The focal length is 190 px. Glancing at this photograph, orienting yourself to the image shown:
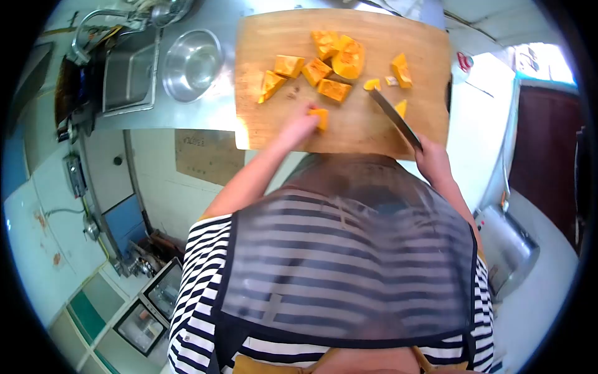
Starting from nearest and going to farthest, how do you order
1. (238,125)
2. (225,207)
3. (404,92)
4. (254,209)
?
(254,209), (225,207), (404,92), (238,125)

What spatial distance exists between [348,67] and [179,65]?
51.1cm

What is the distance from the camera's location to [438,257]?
0.475 ft

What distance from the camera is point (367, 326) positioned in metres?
0.104

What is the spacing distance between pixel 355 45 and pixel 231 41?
0.351 metres

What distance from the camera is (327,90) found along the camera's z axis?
400 mm

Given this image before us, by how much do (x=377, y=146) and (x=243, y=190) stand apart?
344 mm

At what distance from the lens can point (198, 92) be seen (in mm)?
510

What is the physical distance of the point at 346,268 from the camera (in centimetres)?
14.7

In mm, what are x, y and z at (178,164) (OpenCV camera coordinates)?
(-1128, -109, 1592)

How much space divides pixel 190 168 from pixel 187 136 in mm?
313

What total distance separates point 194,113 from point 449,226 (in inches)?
27.02

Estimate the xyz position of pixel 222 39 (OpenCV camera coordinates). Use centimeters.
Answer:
(-21.9, -40.6, 43.5)

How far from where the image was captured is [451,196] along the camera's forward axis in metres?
0.270

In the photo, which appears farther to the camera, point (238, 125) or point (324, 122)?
point (238, 125)

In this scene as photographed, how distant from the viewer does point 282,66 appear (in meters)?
0.407

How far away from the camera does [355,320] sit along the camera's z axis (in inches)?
4.30

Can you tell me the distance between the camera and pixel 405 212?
0.196m

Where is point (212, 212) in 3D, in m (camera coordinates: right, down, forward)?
(-0.145, 0.063, 0.308)

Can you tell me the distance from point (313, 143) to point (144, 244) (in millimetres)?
2390

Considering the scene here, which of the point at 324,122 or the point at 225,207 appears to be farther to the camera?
the point at 324,122

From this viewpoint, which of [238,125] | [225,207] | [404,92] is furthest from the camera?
[238,125]
